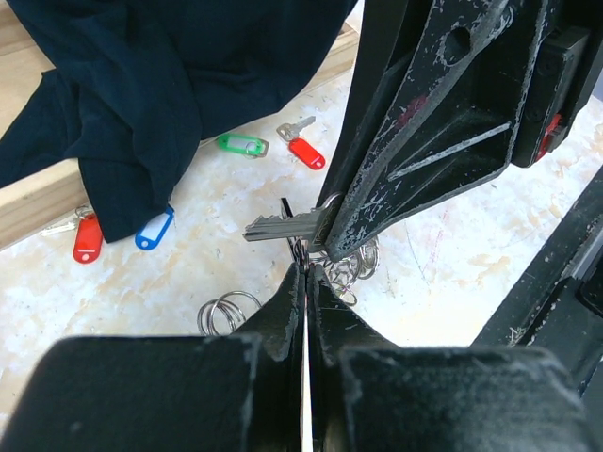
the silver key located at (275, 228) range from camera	4.3 in.
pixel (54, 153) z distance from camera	13.9 in.
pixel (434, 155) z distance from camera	5.0 in.
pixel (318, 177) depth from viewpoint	16.2 in.
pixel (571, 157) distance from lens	19.3 in.
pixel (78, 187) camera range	12.9 in.
